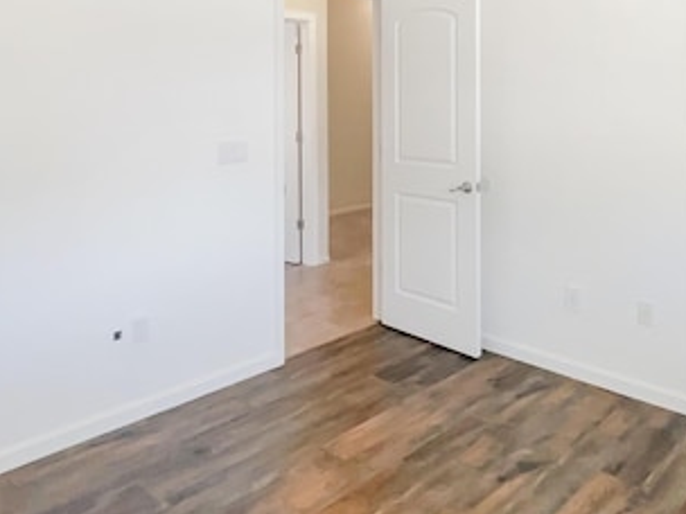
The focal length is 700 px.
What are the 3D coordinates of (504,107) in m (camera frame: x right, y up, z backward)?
(0.90, 0.83, -3.74)

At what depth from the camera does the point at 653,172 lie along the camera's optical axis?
3.13 meters

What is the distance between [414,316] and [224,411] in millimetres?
1384

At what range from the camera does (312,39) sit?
6034 millimetres

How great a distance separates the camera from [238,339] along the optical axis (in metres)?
3.79

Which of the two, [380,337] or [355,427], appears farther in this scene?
[380,337]

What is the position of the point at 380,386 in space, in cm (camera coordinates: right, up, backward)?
(21, -67, -365)

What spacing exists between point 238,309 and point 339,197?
4963 millimetres

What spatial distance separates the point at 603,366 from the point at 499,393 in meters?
0.55

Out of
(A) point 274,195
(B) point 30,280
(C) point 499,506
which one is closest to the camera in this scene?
(C) point 499,506

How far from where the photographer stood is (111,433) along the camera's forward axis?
10.8 ft

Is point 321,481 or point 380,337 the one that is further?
point 380,337

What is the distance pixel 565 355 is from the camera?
144 inches

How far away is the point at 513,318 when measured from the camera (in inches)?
153

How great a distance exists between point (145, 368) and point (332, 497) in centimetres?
124

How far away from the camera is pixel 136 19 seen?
3.19 meters

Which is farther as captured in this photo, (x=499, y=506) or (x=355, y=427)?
(x=355, y=427)

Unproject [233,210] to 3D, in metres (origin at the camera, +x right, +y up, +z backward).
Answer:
(-0.55, 0.24, -3.66)

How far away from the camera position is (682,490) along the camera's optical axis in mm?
2538

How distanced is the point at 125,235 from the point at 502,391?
6.45 feet

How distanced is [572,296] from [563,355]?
0.33m

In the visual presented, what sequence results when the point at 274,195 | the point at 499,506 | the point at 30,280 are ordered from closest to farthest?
the point at 499,506, the point at 30,280, the point at 274,195

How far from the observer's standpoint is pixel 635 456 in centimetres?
281
